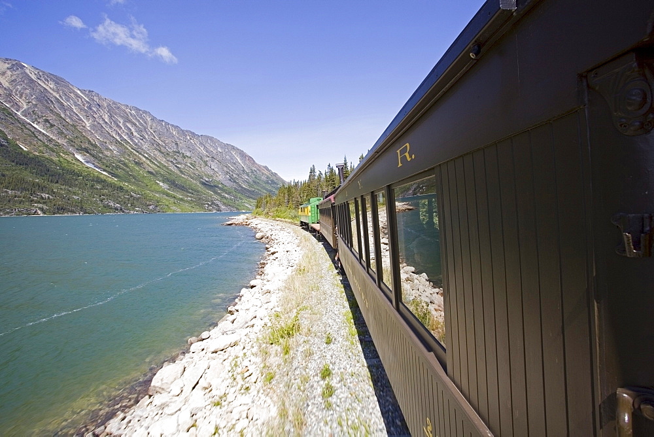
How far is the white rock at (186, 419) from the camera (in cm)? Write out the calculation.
Edges: (185, 409), (185, 431)
Real size ≈ 33.3 cm
Size in pixels = 431 − 409 = 22 px
Focal length ≈ 300 px
Distance = focal length × real size ÷ size in pixels = 300 × 33.3 ÷ 22 = 454.1 cm
